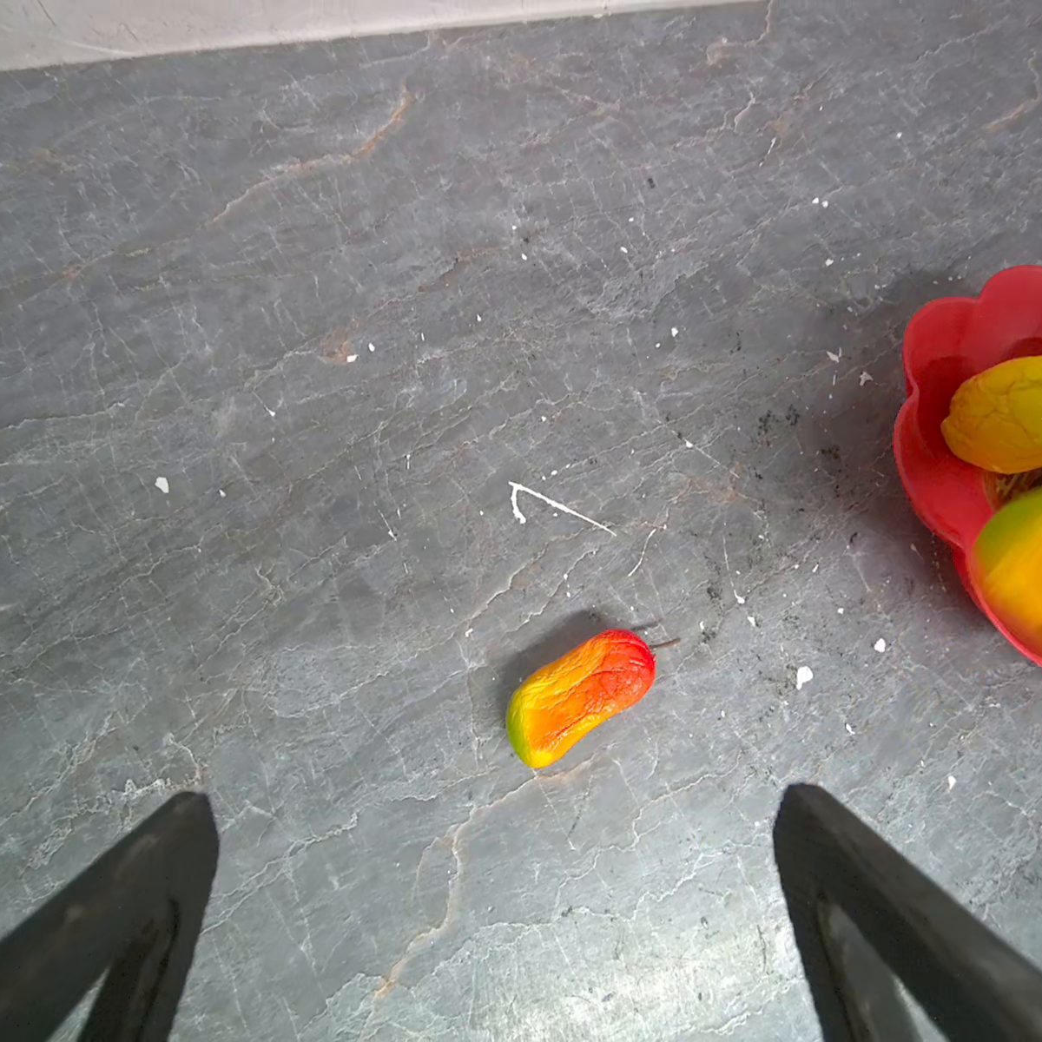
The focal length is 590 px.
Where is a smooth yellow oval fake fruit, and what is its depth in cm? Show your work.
Position in the image: (1029, 418)
Endpoints: (1015, 360), (1039, 468)
Apparent span = sqrt((1039 - 1015)**2 + (468 - 360)**2) = 111 px
Real span ~ 5.9 cm
Depth = focal length * real span / apparent span = 590 * 5.9 / 111 = 31.4 cm
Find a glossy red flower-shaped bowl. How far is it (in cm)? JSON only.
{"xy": [1034, 309], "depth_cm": 38.2}
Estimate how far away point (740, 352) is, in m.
0.393
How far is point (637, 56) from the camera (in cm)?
48.1
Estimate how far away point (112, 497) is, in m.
0.331
